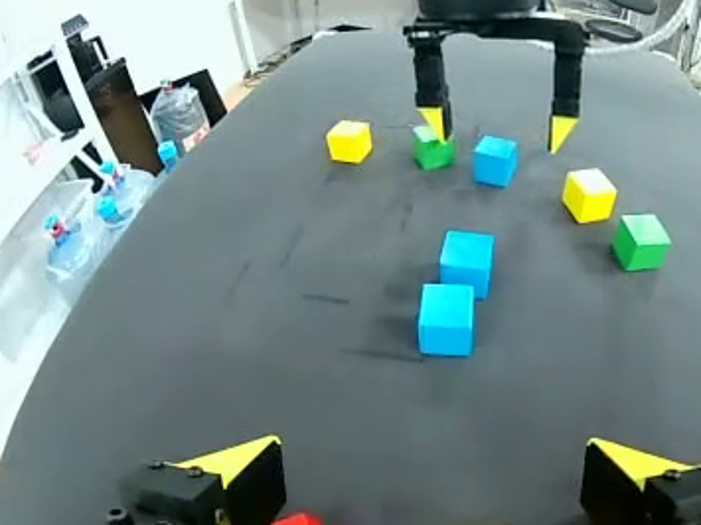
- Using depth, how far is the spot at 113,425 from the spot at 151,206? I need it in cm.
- 25.3 centimeters
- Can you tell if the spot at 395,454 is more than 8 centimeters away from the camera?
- Yes
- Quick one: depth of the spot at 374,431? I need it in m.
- 0.214 meters
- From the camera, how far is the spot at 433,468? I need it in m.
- 0.193 meters
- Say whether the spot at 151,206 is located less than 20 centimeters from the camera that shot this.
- No
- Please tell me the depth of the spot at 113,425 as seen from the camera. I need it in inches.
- 9.7 inches
